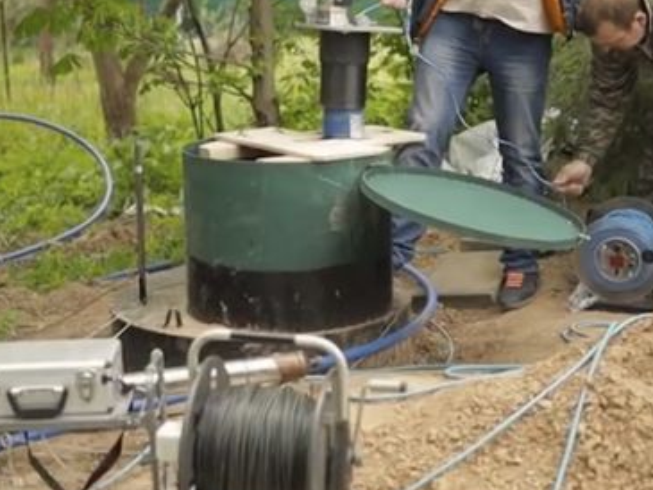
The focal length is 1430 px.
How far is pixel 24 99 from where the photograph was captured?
38.3 feet

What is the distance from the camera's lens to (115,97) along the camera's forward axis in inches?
365

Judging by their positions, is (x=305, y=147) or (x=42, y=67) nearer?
(x=305, y=147)

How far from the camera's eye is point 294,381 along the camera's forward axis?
348 cm

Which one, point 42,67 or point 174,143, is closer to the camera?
point 174,143

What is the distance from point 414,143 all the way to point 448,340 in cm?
66

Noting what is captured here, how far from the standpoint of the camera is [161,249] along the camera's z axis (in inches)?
246

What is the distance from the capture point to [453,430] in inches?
140

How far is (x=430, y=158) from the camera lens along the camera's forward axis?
16.2 feet

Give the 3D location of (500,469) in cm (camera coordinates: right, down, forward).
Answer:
(41, 53, 337)

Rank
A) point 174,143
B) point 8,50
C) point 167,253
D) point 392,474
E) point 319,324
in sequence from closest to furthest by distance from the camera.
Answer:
point 392,474 → point 319,324 → point 167,253 → point 174,143 → point 8,50

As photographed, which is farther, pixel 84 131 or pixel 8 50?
pixel 8 50

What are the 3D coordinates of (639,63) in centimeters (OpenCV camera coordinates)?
(119, -69, 533)

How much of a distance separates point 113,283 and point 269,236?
162 cm

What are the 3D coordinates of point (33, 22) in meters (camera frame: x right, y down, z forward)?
(-1.14, -0.88, 5.69)

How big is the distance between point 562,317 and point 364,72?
1134 millimetres

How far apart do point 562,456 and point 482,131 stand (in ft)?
9.04

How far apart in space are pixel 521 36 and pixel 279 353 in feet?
6.45

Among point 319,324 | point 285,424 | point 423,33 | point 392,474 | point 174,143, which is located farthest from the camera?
point 174,143

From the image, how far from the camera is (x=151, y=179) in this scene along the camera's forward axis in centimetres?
749

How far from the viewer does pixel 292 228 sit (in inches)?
166

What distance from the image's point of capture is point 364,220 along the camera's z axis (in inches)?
170

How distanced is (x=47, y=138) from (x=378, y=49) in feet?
9.90
